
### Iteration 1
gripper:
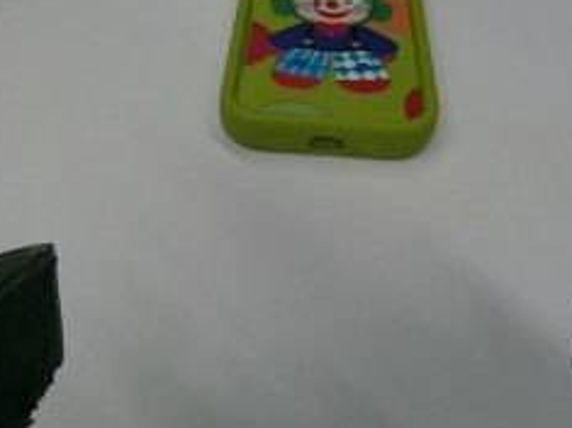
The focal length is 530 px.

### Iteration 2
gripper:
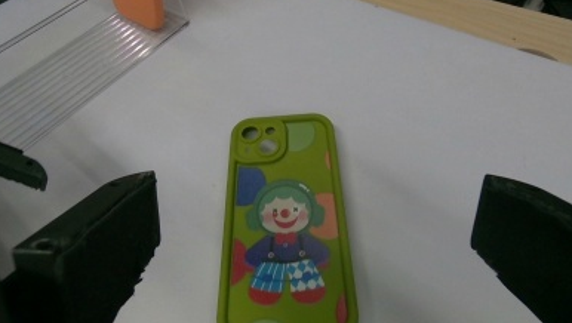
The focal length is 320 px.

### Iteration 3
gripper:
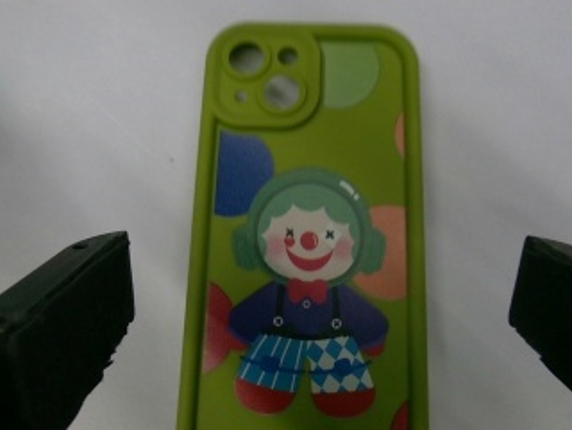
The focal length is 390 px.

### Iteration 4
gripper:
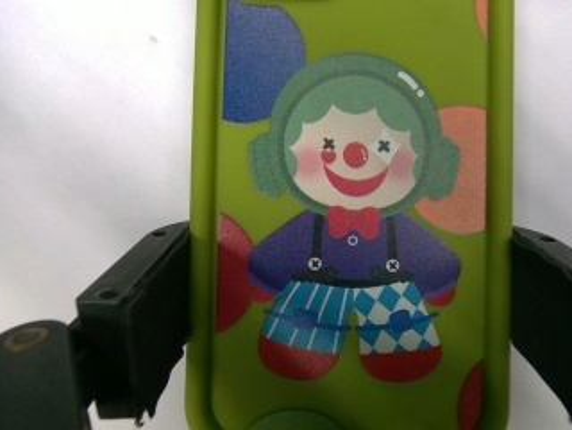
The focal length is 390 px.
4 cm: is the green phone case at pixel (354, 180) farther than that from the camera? Yes
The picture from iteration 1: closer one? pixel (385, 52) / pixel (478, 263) pixel (478, 263)
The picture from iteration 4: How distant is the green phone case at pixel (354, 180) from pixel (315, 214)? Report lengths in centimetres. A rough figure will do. 1
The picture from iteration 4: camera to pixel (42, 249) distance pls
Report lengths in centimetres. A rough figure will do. 11
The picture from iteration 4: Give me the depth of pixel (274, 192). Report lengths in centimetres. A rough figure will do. 8
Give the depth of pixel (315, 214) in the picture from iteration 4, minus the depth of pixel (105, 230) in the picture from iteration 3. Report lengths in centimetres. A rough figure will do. -6
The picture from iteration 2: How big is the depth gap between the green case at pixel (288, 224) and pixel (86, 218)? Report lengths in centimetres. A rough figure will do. 13
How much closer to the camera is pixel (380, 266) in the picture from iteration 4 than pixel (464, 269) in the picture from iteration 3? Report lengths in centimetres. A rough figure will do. 5
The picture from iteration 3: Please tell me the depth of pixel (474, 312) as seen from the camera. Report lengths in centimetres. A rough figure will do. 13
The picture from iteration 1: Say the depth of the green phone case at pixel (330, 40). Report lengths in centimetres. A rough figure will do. 20
